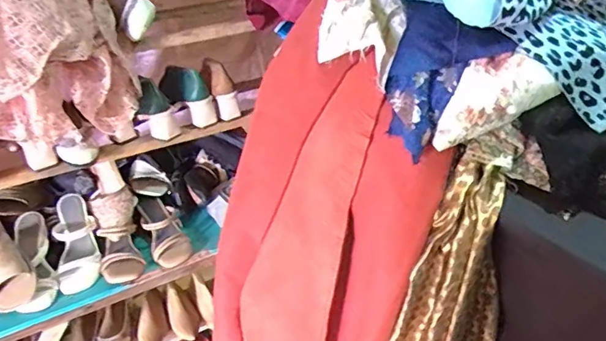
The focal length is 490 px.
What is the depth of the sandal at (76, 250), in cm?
108.4
